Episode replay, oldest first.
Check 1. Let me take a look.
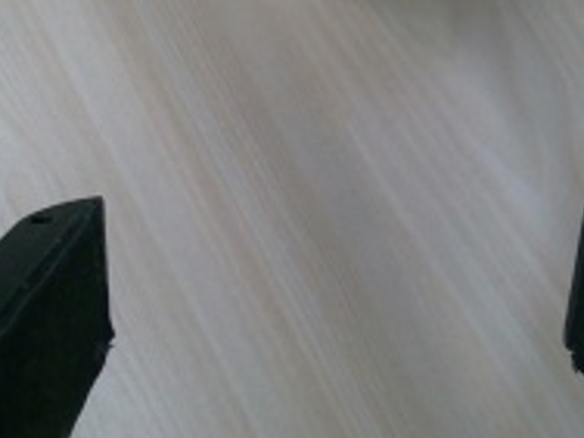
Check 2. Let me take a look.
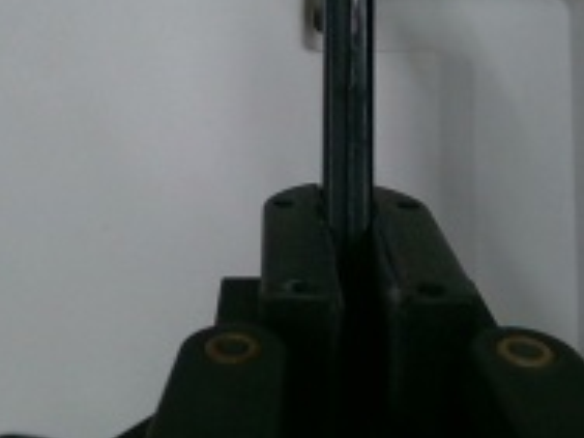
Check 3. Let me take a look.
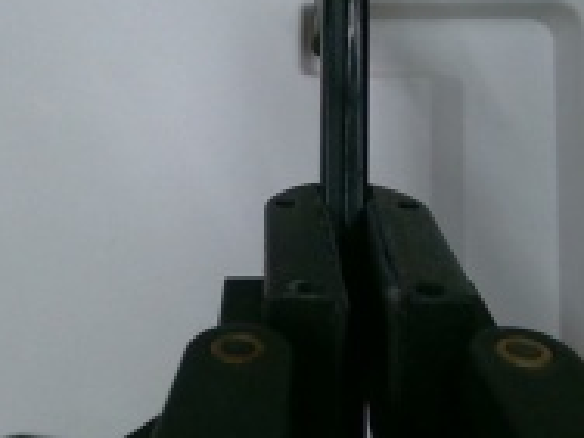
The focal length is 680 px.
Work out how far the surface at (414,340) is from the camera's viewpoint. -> 0.073 m.
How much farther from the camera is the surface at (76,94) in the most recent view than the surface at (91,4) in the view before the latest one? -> 0.034 m.
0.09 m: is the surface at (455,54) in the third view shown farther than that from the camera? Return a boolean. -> True
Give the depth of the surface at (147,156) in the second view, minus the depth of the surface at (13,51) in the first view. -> -0.097 m.
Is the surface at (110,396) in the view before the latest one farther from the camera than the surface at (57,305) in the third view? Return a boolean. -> False
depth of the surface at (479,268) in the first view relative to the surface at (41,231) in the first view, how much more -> 0.154 m.
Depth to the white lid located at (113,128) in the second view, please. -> 0.144 m.
